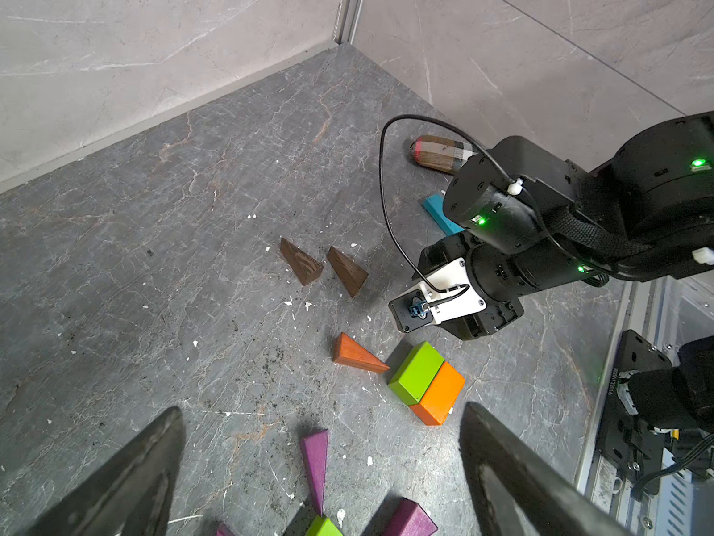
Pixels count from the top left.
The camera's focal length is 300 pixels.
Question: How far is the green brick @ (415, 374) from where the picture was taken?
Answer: about 0.329 m

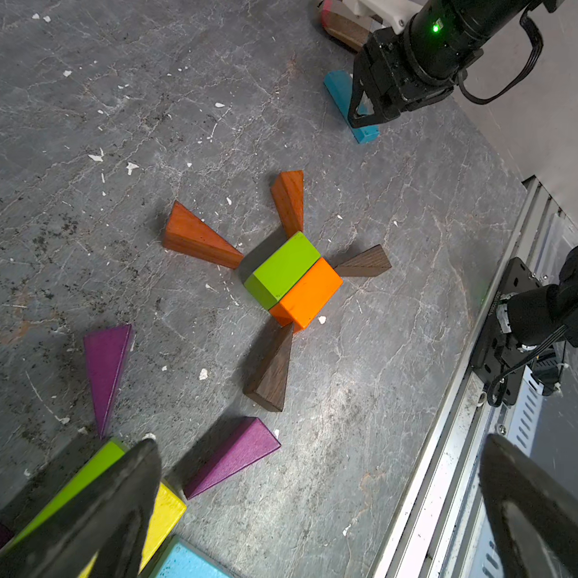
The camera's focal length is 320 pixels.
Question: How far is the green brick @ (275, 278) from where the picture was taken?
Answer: about 0.260 m

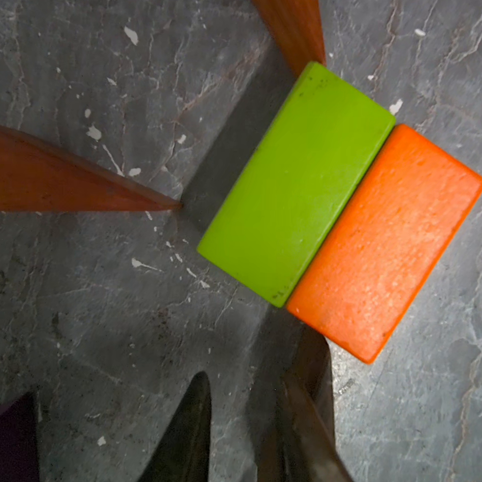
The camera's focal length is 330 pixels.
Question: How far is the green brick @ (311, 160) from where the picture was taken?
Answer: about 0.089 m

